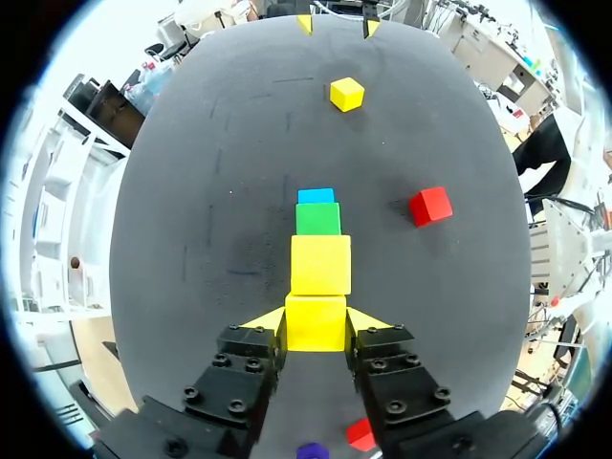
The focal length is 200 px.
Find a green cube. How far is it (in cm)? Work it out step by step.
Position in the image: (317, 218)
Edge pixels: (296, 218), (339, 218)
Apparent size = 339 - 296 = 43 px
True size: about 2.9 cm
Depth = focal length * true size / apparent size = 200 * 2.9 / 43 = 13.5 cm
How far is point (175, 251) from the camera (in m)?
0.194
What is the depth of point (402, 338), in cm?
7.1
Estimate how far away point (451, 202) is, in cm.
19.7
